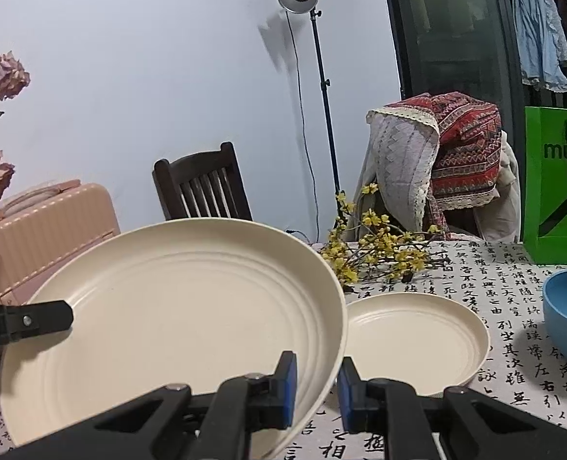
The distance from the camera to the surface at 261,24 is 168.2 centimetres.
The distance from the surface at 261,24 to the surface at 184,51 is 74.5 centimetres.
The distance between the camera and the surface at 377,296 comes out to 47.4 centimetres.
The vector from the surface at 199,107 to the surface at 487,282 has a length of 109.9 centimetres.
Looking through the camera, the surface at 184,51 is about 113.6 centimetres away.
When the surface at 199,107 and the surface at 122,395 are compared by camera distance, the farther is the surface at 199,107.
